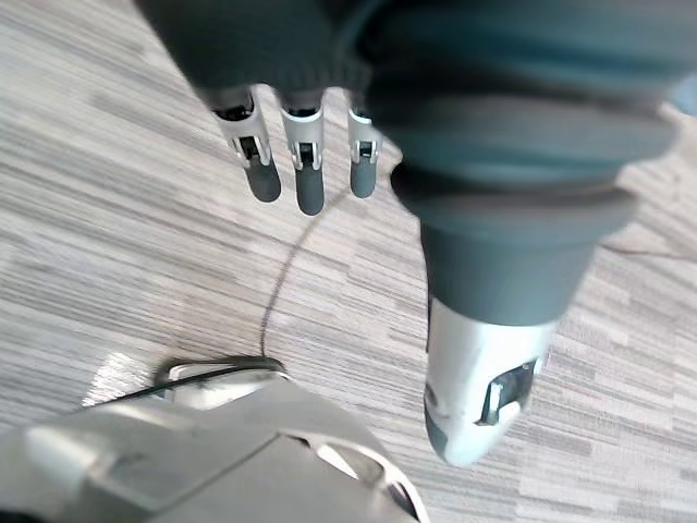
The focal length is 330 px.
Operator: Can you tell if the striped grey-brown floor at column 132, row 229 is more than 30 cm away from the camera?
Robot: Yes
Operator: Tell which is farther away: pixel column 77, row 238 or pixel column 606, row 417.
Robot: Pixel column 606, row 417
Operator: how far away is the striped grey-brown floor at column 132, row 229 from pixel column 606, row 417
Robot: 107.1 cm
Operator: Can you tell how far pixel column 548, row 81 is from the camera?
Robot: 4.4 cm
Operator: ok so pixel column 477, row 117 and pixel column 358, row 330, which one is further away from the camera in this shot
Robot: Pixel column 358, row 330
Operator: Distance of pixel column 477, row 117 relative to pixel column 602, row 420?
Robot: 99.8 cm
